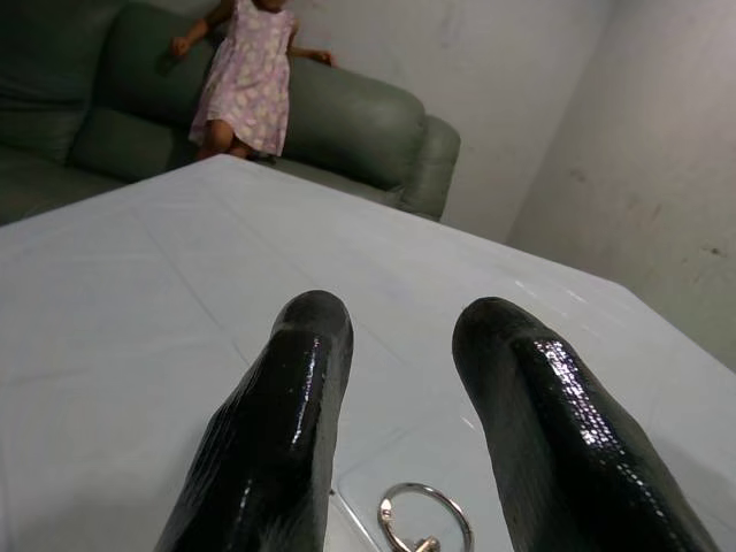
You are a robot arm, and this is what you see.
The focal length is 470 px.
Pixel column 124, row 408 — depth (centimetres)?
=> It's 20.9 centimetres away.
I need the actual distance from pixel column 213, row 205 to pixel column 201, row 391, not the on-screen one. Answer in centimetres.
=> Roughly 33.0 centimetres.
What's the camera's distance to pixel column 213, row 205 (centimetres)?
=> Maybe 52.2 centimetres.
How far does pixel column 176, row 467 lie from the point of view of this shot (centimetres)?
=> Looks like 19.0 centimetres.
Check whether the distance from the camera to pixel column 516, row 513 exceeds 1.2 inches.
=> Yes.
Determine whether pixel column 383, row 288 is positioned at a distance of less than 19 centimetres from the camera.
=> No.
